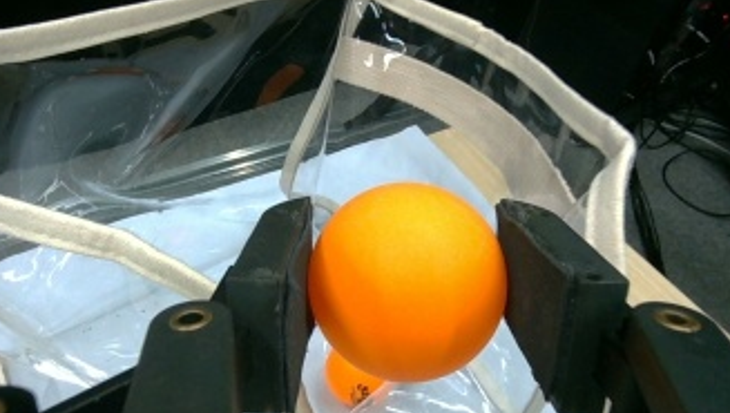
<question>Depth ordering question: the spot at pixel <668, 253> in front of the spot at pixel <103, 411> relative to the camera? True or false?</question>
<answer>false</answer>
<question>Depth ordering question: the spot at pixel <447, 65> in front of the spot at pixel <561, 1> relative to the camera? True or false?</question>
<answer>true</answer>
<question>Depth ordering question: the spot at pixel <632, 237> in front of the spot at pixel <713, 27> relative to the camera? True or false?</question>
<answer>true</answer>
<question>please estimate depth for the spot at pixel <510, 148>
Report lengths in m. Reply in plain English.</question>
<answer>The z-distance from the camera to the spot at pixel <510, 148> is 0.23 meters.</answer>
